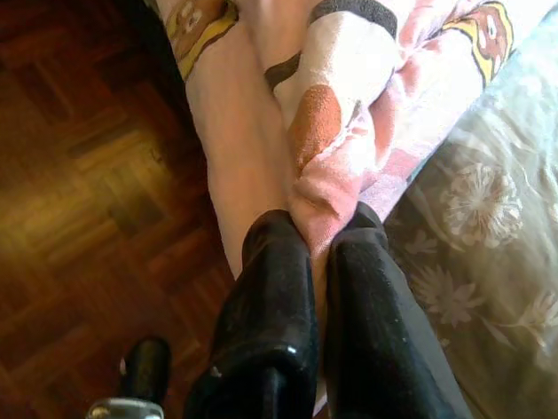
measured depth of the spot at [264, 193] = 3.9 inches.
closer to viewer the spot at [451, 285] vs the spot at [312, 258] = The spot at [312, 258].
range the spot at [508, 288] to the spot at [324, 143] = 14.3 inches.
